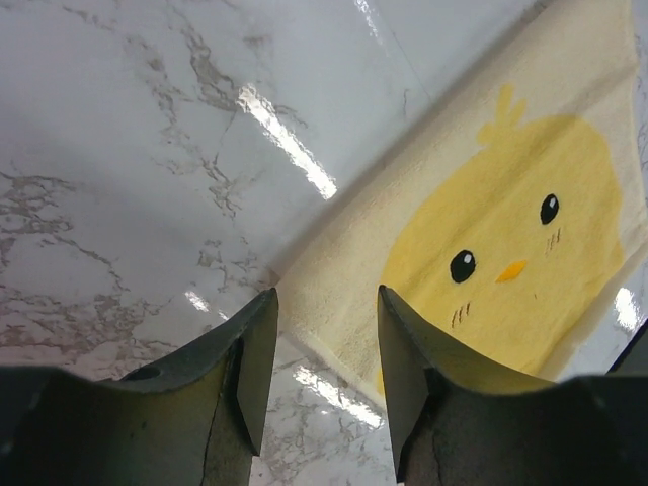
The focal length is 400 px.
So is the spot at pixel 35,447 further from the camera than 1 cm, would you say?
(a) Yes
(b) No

(a)

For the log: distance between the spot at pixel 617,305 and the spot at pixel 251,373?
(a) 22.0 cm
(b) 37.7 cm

(b)

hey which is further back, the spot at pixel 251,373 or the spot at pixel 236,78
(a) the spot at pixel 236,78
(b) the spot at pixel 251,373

(a)

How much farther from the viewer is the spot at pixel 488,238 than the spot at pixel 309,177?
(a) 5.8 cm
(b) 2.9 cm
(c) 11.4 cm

(a)

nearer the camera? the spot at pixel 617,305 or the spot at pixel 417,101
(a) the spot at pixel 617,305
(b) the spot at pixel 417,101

(b)

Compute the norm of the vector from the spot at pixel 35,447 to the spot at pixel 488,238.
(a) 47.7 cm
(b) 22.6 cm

(b)

